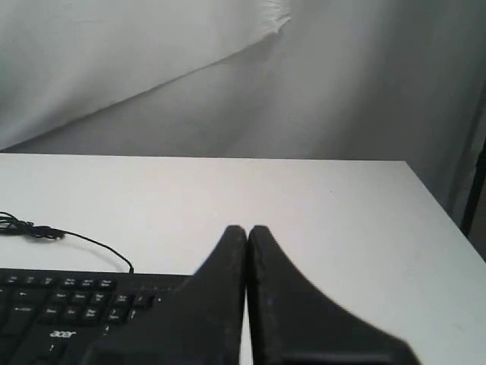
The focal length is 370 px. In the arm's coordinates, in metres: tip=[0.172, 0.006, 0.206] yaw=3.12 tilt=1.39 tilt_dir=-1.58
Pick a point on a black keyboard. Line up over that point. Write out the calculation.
Black keyboard: pixel (55, 312)
Where the gripper would land: below the image
Offset right in the image ≈ -0.180 m
Offset up in the image ≈ 0.157 m
Image right, in the arm's axes = (cos(yaw), sin(yaw)) = (cos(3.12), sin(3.12)) = (-1.000, 0.022)
Image up, in the arm's axes = (-sin(yaw), cos(yaw)) = (-0.022, -1.000)
Move = offset right × image right + offset up × image up = -0.180 × (-1.000, 0.022) + 0.157 × (-0.022, -1.000) = (0.177, -0.161) m
Target = tip + move = (0.172, 0.006) + (0.177, -0.161) = (0.349, -0.155) m
Distance to move = √(0.177² + (-0.161)²) = 0.239 m
Lined up before the move (within 0.02 m)? 0.239 ≥ 0.02, so no
